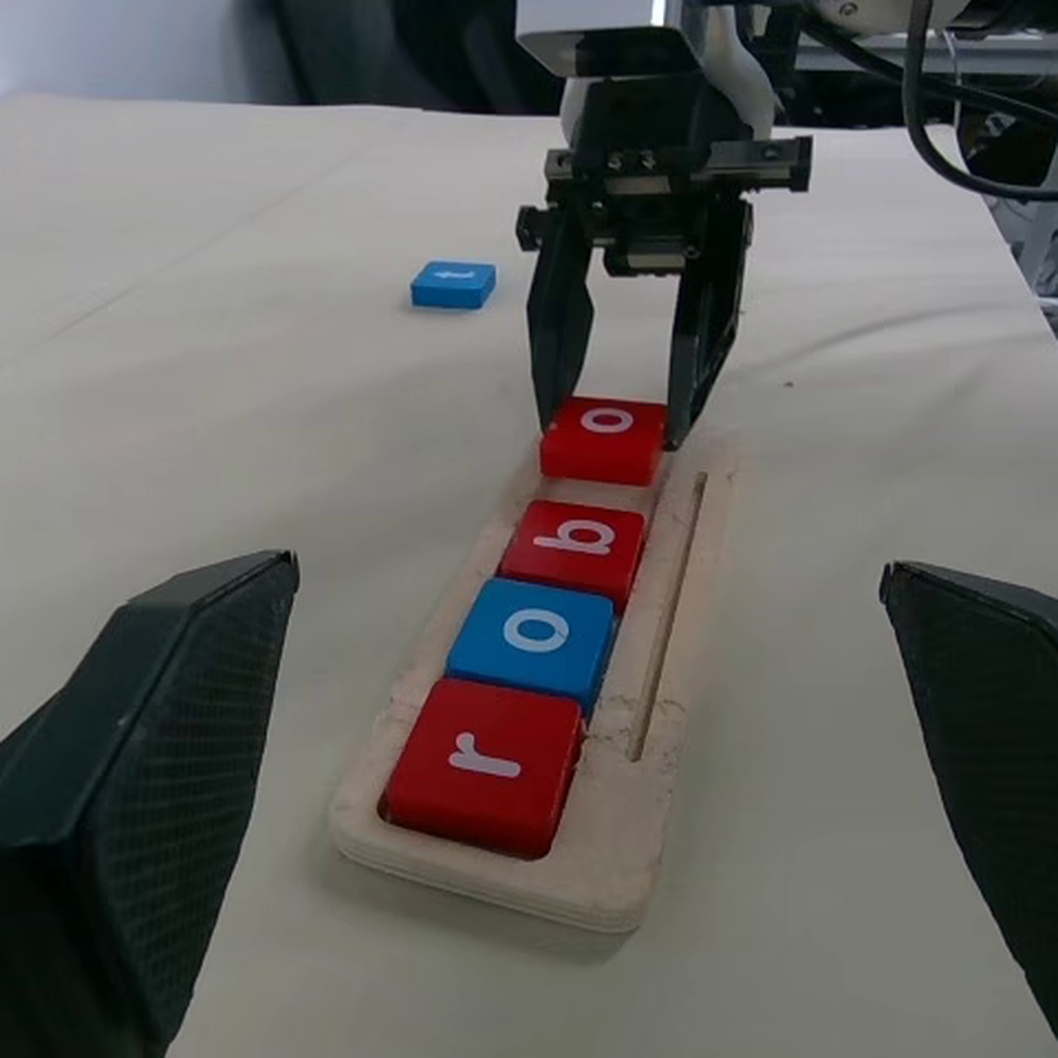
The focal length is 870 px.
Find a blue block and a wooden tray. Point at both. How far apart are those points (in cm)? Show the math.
Blue block: at (455, 285), depth ≈ 34.4 cm
Wooden tray: at (691, 662), depth ≈ 17.7 cm
Gap in the image plane ≈ 14.1 cm
Depth gap = 34.4 - 17.7 = 16.7 cm
Total distance = sqrt(gap in the image plane^2 + depth gap^2) = sqrt(14.1^2 + 16.7^2) = 21.9 cm
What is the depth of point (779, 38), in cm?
25.7
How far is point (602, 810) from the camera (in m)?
0.15
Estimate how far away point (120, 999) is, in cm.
6.2
